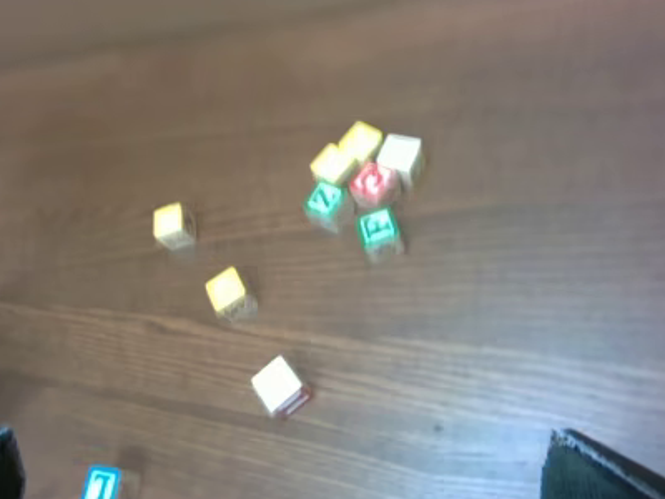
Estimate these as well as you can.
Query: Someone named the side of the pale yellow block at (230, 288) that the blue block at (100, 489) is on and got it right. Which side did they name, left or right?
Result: left
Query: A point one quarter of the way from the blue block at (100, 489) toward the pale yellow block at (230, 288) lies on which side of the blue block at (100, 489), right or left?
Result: right
